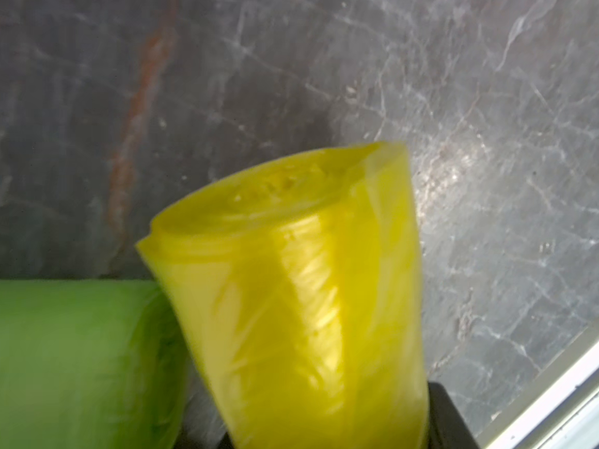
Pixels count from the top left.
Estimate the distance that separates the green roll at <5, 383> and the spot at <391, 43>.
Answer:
approx. 0.115 m
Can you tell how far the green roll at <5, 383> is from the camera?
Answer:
approx. 0.079 m
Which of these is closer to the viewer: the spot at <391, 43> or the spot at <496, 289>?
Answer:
the spot at <391, 43>
